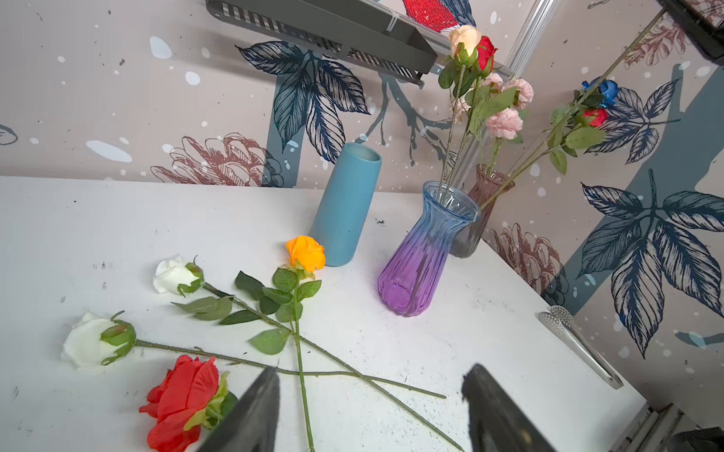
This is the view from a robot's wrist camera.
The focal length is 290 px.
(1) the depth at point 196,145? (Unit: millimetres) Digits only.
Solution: 621
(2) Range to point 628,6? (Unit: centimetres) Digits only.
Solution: 61.0
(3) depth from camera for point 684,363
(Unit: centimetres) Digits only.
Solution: 58.5
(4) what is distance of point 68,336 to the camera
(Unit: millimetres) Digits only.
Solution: 326
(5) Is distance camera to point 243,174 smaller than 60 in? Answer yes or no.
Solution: Yes
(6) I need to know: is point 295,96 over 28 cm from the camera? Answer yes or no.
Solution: Yes
